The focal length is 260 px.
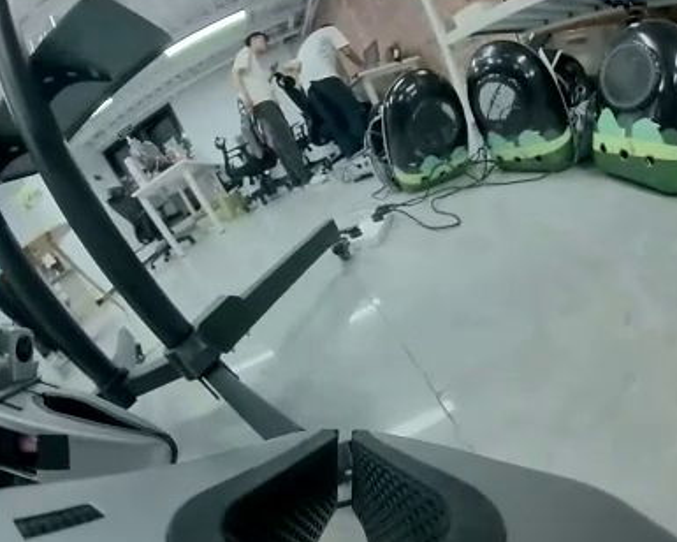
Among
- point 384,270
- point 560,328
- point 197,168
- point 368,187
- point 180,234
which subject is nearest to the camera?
point 560,328

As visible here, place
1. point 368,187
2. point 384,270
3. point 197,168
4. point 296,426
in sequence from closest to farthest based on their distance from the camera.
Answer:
point 296,426 < point 384,270 < point 368,187 < point 197,168

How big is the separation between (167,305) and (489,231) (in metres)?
0.616

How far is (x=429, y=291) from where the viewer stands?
44.9cm

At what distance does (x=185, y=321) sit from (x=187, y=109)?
5857mm

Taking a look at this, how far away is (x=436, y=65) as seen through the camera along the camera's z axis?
2025 mm

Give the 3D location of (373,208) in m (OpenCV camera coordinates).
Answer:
(0.133, -0.240, 1.011)

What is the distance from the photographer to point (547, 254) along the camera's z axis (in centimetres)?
39.8

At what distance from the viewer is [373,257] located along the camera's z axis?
2.128 feet

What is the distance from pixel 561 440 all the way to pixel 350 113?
87.36 inches

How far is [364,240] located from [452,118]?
51.9cm

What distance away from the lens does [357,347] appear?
15.84 inches

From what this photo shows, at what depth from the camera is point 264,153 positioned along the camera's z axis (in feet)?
9.179

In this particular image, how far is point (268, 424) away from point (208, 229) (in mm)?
3515

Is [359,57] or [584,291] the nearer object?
[584,291]

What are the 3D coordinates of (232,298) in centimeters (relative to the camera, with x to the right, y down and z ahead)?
(-17.4, 4.3, 42.3)

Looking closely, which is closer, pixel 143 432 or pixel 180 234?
pixel 143 432

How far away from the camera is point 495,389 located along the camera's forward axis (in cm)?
25.0

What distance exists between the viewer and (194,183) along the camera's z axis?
236.6 centimetres

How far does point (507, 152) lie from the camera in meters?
0.728

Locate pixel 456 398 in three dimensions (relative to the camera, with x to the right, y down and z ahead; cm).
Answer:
(13.2, 14.1, 26.3)

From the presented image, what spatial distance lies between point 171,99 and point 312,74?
4.361 m

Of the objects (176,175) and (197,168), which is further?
(197,168)
